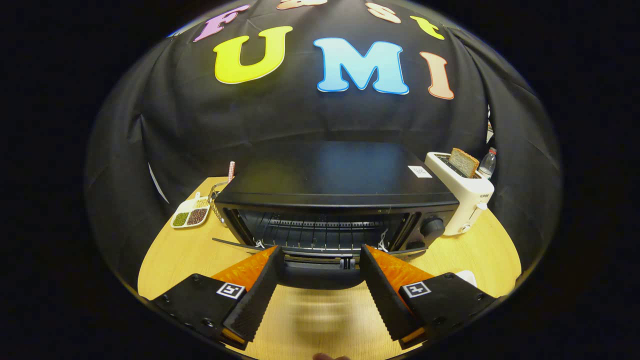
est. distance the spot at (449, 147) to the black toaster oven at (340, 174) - 73.6cm.
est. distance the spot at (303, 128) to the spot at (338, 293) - 53.5cm.
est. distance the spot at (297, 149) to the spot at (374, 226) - 24.1cm.
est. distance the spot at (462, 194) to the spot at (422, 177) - 14.6cm.
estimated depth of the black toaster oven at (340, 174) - 21.7cm.
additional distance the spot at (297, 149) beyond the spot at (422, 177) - 11.5cm.
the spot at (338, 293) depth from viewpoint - 21.0cm.
